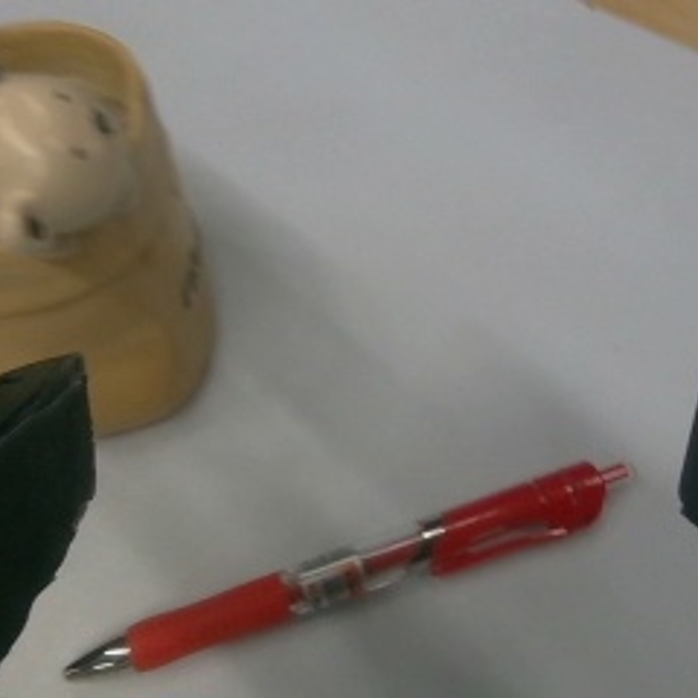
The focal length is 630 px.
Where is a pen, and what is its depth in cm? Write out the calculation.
Pixel: (530, 516)
Opposite edges: (339, 551), (356, 598)
Span in the image = √((356 - 339)² + (598 - 551)²) = 50 px
Physical span ≈ 1.2 cm
Distance from the camera = focal length · physical span / span in the image = 630 · 1.2 / 50 = 15.1 cm
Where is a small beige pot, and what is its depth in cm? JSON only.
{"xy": [111, 303], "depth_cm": 14.1}
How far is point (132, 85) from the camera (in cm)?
14.7
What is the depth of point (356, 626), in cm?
15.7
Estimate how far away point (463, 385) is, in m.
0.190
